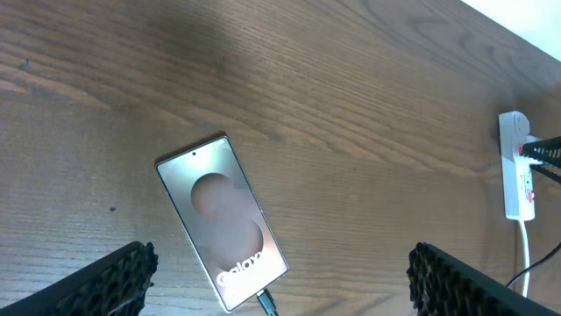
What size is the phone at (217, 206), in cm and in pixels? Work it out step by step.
True size ≈ 16.3 cm
Opposite edges: (190, 148), (257, 292)
Size in the image = √((257 - 190)² + (292 - 148)²) = 159 px
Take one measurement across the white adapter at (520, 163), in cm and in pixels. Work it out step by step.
True size ≈ 20.9 cm
Opposite edges: (517, 111), (525, 220)
Size in the image = √((525 - 517)² + (220 - 111)²) = 109 px
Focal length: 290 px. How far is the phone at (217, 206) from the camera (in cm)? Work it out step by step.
Depth = focal length × true size / size in the image = 290 × 16.3 / 159 = 29.7 cm
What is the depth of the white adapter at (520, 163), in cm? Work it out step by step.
Depth = focal length × true size / size in the image = 290 × 20.9 / 109 = 55.6 cm
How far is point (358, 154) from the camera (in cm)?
39.0
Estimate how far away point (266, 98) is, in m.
0.338
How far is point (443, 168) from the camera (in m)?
0.471
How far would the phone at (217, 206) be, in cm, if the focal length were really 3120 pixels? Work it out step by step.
Depth = focal length × true size / size in the image = 3120 × 16.3 / 159 = 319.8 cm
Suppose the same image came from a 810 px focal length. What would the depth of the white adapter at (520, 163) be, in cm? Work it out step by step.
Depth = focal length × true size / size in the image = 810 × 20.9 / 109 = 155.3 cm
